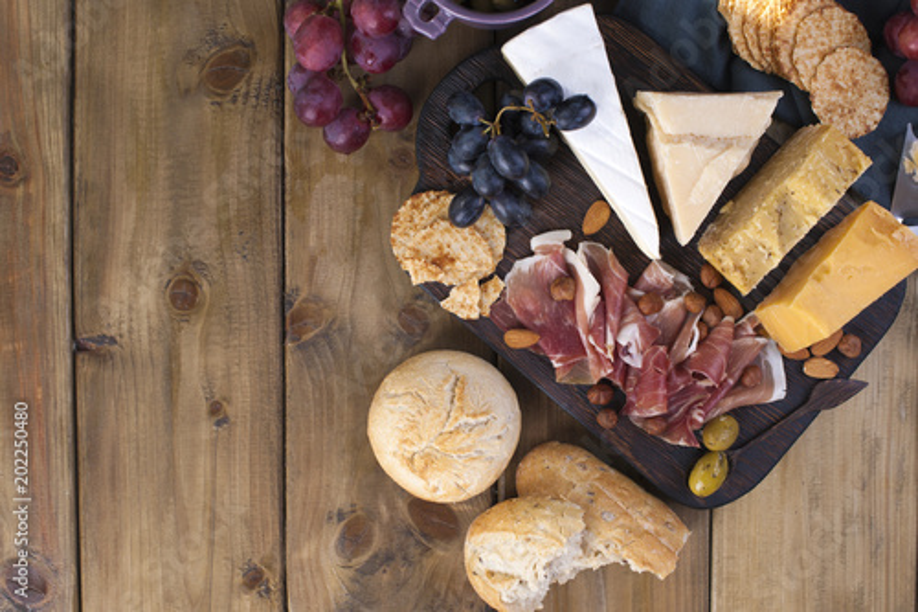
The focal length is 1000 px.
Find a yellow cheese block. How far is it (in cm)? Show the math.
Location: (781, 204)
Edges: (718, 269), (845, 138)
Span in pixels = √((845 - 718)² + (269 - 138)²) = 182 px
Real span ≈ 11.2 cm
Depth = focal length × real span / span in pixels = 1000 × 11.2 / 182 = 61.5 cm
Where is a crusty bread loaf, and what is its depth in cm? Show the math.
Location: (606, 508)
Edges: (529, 453), (676, 559)
Span in pixels = √((676 - 529)² + (559 - 453)²) = 181 px
Real span ≈ 11.5 cm
Depth = focal length × real span / span in pixels = 1000 × 11.5 / 181 = 63.5 cm
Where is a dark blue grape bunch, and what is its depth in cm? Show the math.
Location: (509, 149)
Edges: (452, 221), (559, 85)
Span in pixels = √((559 - 452)² + (221 - 85)²) = 173 px
Real span ≈ 10.3 cm
Depth = focal length × real span / span in pixels = 1000 × 10.3 / 173 = 59.5 cm
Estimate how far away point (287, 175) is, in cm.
65.3
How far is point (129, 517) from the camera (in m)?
0.669
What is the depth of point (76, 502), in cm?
66.9
